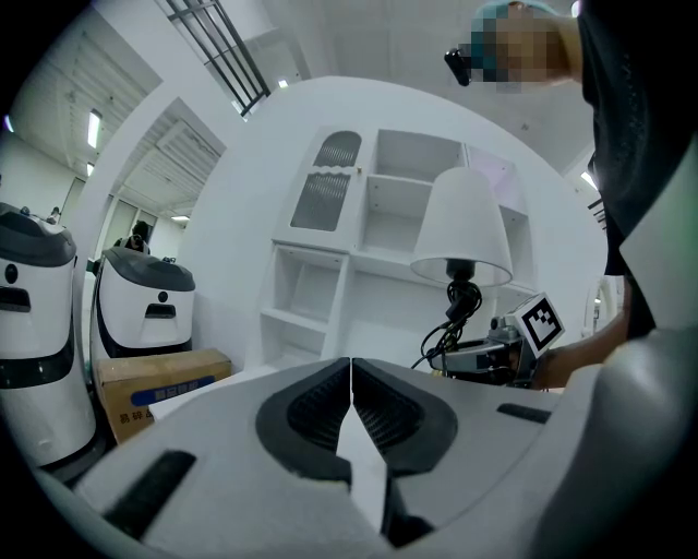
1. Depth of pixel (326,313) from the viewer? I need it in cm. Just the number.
73.6
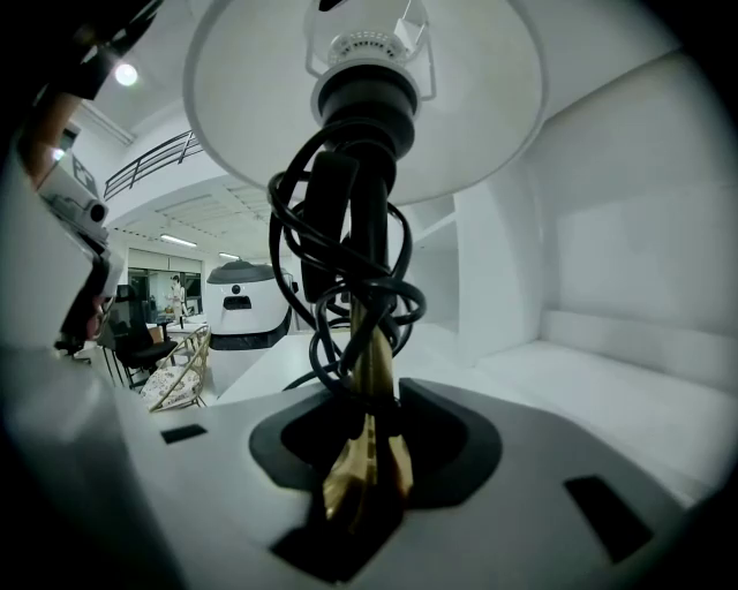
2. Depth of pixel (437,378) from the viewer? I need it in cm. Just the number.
24.1
